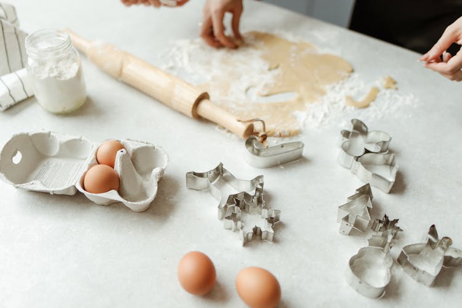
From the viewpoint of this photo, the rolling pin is 96 cm away.
